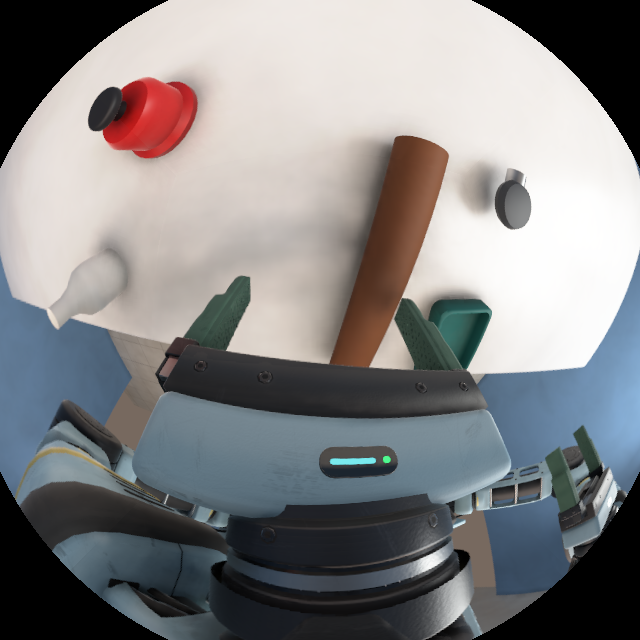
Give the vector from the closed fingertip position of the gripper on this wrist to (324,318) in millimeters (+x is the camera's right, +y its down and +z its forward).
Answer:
(0, 14, 77)

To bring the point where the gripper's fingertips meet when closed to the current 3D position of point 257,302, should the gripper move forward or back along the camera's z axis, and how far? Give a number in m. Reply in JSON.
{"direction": "forward", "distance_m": 0.065}

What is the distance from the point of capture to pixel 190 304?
216mm

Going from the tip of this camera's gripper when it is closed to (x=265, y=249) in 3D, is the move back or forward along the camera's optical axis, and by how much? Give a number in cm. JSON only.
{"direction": "forward", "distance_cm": 3.3}

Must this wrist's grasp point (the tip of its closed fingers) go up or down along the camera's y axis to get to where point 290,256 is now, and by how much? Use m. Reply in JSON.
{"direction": "up", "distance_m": 0.043}

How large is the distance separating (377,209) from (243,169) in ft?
0.383

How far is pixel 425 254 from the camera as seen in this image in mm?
186

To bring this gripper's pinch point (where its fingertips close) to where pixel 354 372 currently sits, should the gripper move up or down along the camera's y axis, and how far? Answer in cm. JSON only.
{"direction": "down", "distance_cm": 3.2}

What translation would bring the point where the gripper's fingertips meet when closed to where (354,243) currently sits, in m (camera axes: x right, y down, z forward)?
(0.026, -0.053, 0.030)

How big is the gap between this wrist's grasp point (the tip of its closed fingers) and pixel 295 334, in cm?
10.0

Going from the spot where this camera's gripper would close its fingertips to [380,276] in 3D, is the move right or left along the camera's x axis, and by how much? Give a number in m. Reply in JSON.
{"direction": "right", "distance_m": 0.041}

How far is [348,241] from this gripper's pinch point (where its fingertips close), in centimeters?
6.5

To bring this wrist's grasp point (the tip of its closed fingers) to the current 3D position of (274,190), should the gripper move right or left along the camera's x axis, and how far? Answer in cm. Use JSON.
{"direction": "left", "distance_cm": 4.3}

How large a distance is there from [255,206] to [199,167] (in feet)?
0.227

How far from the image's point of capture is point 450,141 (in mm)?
118

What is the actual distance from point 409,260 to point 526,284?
0.229 meters

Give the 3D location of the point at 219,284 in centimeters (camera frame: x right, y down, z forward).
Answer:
(-10.5, -3.7, 20.3)

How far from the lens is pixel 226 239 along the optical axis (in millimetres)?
177

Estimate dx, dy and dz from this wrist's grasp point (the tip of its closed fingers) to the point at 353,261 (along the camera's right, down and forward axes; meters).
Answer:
(0.026, -0.039, 0.040)

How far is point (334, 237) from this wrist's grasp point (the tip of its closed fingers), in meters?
0.064
